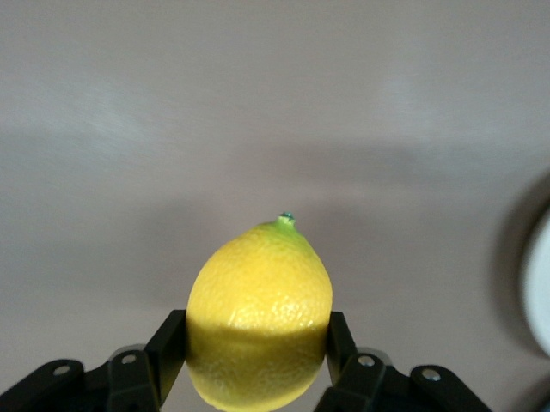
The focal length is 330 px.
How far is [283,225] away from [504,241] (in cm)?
23.4

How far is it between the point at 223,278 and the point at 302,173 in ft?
0.459

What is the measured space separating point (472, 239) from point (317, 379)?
17.8 centimetres

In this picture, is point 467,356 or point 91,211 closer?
point 91,211

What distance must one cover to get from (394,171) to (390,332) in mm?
140

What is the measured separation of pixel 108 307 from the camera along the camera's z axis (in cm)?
26.0

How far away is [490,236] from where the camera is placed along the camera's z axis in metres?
0.281

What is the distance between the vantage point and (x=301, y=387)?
0.133 m

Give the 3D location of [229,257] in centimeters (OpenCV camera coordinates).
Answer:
(-2.0, 2.0, 13.6)

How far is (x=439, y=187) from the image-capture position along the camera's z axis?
0.270m

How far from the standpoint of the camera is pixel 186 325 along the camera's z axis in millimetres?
148

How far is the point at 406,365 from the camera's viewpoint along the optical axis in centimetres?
29.6

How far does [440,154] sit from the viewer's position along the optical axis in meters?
0.262

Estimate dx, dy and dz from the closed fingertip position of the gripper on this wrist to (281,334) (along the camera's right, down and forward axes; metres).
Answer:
(0.012, -0.016, -0.042)

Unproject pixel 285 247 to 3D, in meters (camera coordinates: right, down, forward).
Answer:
(0.003, 0.016, 0.138)

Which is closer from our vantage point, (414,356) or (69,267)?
(69,267)

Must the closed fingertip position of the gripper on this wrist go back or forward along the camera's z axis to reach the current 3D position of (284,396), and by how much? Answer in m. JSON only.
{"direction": "back", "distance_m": 0.035}

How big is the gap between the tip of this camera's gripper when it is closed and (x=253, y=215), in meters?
0.109

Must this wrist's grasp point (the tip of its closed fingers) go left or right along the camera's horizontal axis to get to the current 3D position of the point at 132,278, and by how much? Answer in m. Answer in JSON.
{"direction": "left", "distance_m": 0.102}

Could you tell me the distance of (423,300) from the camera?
287mm

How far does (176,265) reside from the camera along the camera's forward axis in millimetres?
258

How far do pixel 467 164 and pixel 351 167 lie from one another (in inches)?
3.87

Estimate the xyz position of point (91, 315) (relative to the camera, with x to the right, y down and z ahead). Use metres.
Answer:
(-0.146, 0.083, 0.260)

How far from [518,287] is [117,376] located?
32.5cm

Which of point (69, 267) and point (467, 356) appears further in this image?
point (467, 356)
